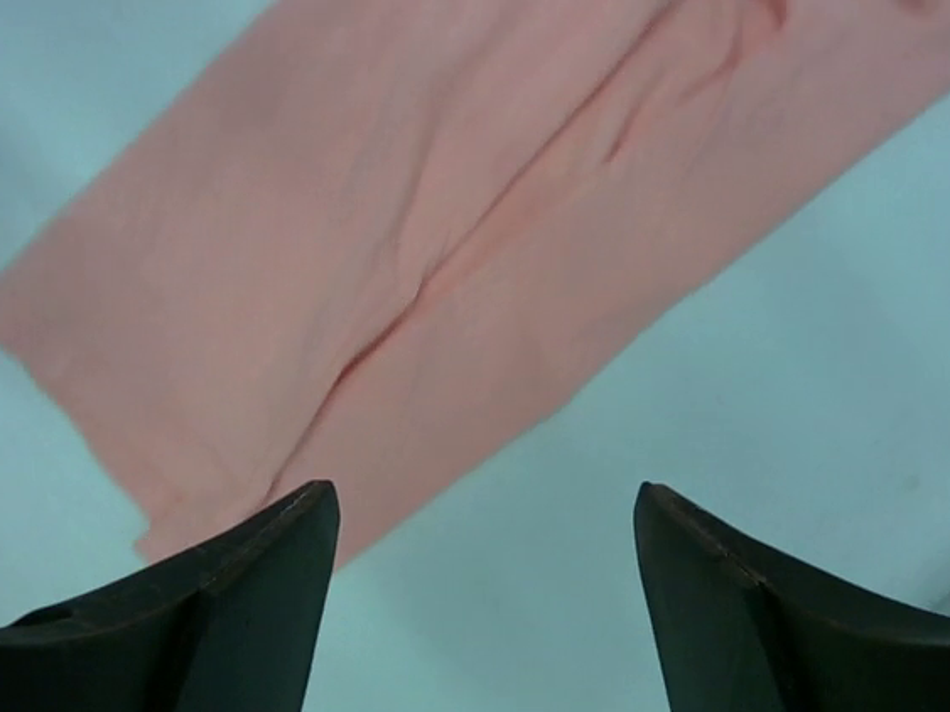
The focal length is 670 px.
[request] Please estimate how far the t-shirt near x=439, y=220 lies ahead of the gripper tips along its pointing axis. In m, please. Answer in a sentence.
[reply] Projected onto the approach axis, the distance from the fingertips to the t-shirt near x=439, y=220 comes to 0.196m.
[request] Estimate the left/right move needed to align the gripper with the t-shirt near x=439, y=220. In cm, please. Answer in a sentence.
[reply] Compared with the fingertips, the t-shirt near x=439, y=220 sits off to the side by 2.3cm to the left.
